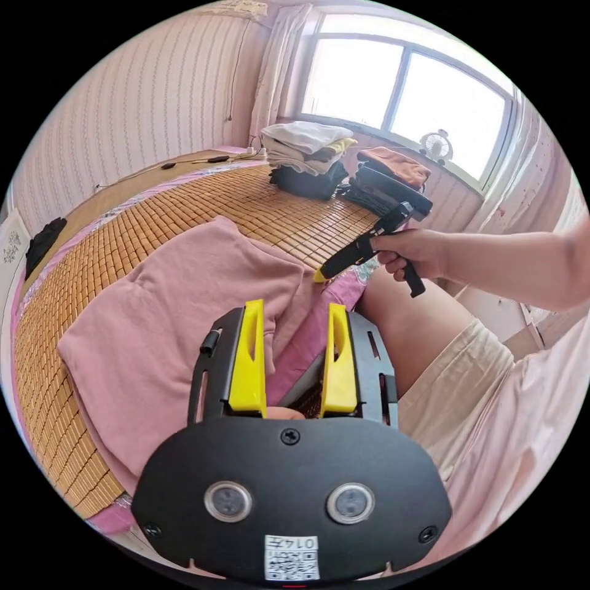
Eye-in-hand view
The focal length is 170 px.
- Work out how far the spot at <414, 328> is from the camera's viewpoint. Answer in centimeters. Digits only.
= 24.4
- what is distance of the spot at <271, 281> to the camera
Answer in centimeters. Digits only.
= 28.6
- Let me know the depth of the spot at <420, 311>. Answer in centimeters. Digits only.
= 25.2
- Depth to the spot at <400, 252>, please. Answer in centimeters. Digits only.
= 20.8
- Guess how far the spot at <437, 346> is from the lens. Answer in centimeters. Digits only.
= 19.9
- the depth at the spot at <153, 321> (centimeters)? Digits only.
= 21.0
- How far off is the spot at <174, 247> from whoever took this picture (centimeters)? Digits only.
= 27.6
